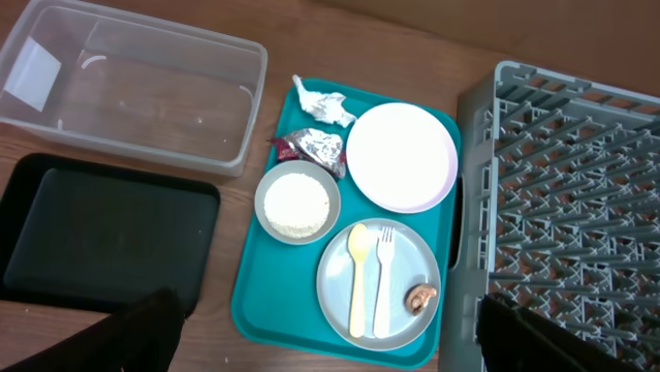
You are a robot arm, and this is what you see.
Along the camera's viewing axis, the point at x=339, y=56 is 59.5 cm out.
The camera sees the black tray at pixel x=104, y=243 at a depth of 46.6 cm.
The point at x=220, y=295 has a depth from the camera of 47.3 cm.
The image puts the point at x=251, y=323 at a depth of 46.6 cm.
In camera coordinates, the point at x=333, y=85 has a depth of 56.3 cm.
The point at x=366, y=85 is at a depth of 58.7 cm.
